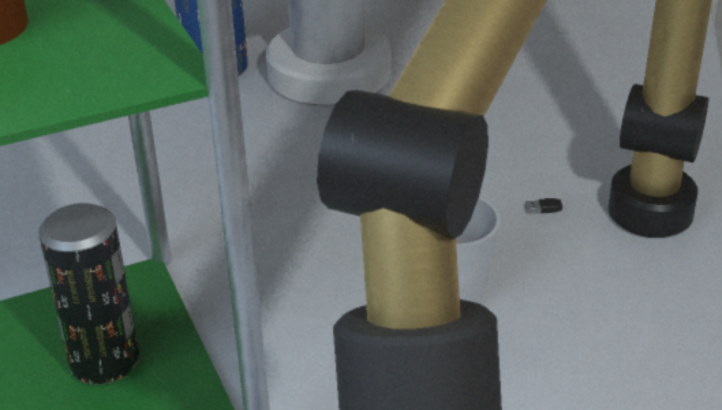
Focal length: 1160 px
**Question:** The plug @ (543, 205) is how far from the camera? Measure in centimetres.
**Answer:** 102.3 centimeters

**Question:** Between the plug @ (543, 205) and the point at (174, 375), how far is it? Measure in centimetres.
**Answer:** 36.1 centimeters

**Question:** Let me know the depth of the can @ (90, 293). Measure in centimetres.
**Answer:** 80.4 centimeters

